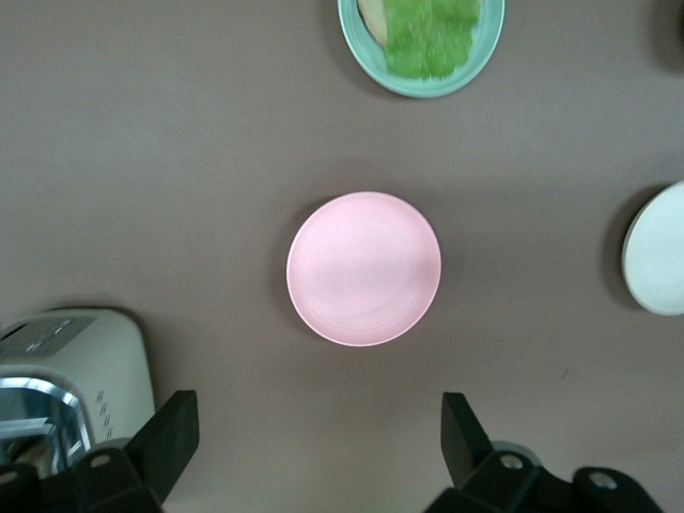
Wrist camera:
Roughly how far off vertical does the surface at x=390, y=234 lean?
84 deg

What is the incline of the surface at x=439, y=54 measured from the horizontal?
15 deg

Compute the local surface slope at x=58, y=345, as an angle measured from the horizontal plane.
89 deg

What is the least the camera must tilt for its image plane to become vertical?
75 deg

